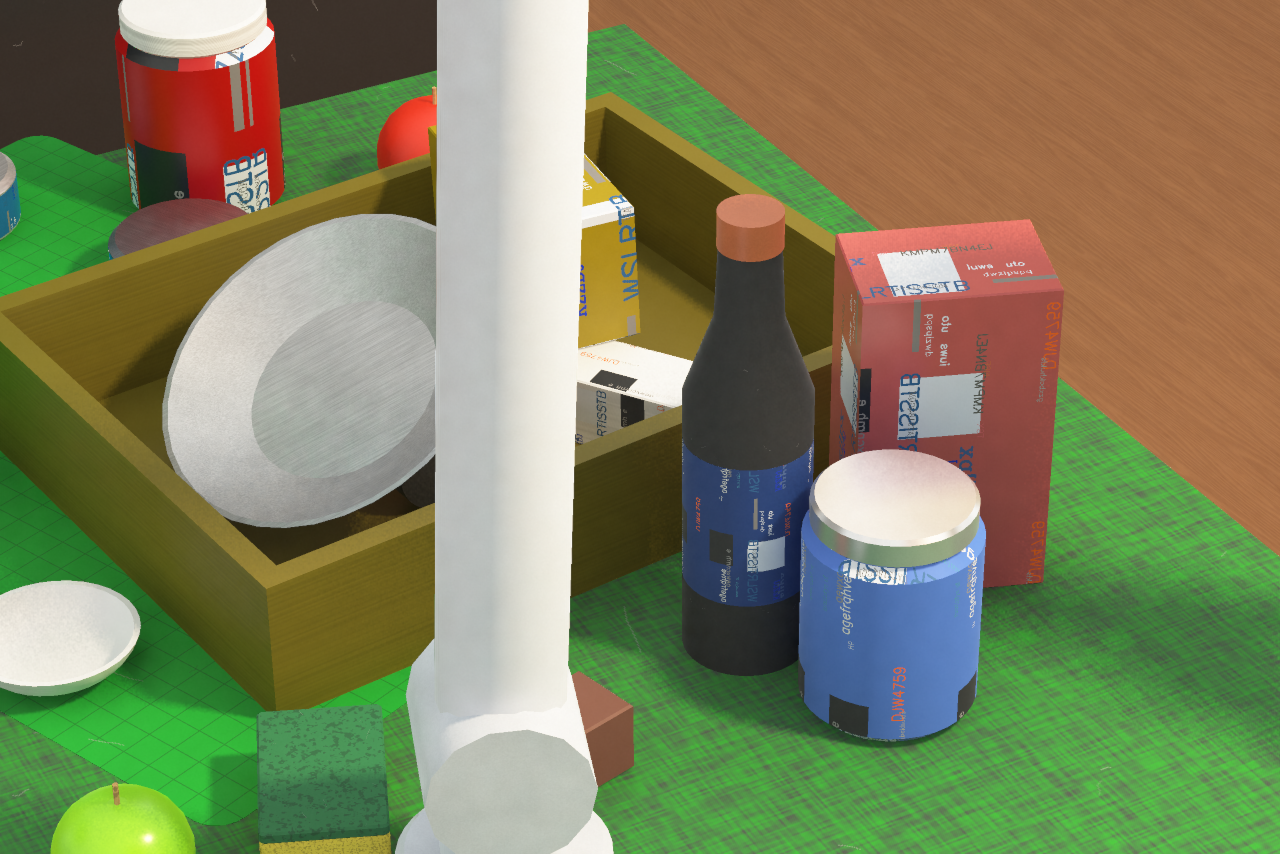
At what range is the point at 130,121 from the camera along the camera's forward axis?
189.4cm

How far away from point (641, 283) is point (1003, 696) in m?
0.406

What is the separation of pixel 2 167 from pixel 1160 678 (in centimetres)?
74.5

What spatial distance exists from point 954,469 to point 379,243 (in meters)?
0.350

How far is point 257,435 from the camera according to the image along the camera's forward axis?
5.510ft

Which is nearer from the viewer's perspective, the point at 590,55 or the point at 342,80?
the point at 590,55

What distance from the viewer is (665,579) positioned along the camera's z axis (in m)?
1.628

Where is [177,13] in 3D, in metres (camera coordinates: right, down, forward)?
(-0.258, -0.230, 1.871)

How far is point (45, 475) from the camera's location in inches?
66.27

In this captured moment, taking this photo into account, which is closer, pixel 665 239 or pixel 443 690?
pixel 443 690

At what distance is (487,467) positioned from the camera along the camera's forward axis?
1.275m

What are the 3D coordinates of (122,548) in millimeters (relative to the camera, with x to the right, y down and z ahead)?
(-251, 59, 1627)

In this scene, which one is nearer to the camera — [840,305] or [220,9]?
[840,305]

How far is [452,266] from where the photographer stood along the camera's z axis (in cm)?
123.8

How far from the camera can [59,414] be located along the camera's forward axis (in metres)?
1.638

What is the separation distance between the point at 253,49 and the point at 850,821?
633mm

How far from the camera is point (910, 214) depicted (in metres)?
3.160
